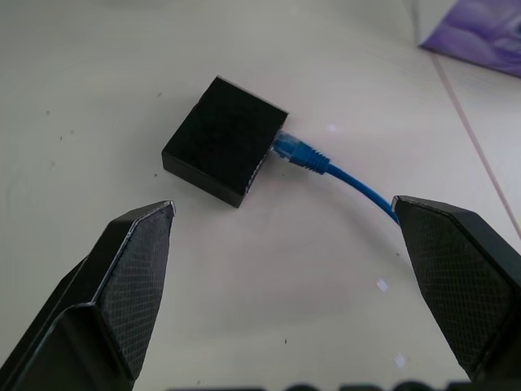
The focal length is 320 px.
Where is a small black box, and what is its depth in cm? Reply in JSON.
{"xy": [217, 150], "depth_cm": 15.8}
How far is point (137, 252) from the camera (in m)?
0.073
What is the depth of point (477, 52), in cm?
25.6
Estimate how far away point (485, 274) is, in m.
0.063
